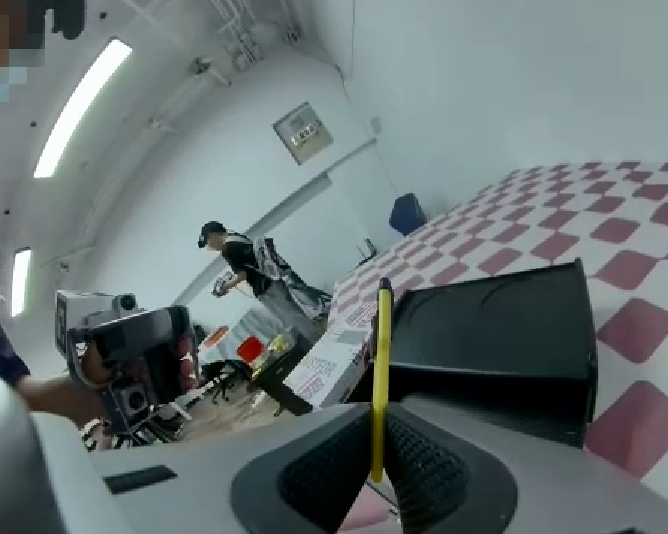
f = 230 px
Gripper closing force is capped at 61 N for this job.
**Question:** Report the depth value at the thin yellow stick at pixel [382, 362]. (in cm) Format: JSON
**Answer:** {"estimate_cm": 10.0}

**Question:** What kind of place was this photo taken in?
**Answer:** It was taken indoors, in a white-walled room with bright ceiling lights and exposed pipes.

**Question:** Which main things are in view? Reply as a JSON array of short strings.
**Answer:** ["yellow stick", "gripper jaws", "black box", "checkered tablecloth", "box with printed lettering", "person in a cap", "handheld device with cameras", "ceiling lights"]

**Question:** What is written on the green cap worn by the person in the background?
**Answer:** The cap is black, not green, and no writing is readable.

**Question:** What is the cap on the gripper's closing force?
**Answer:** The closing force is capped at 61 N.

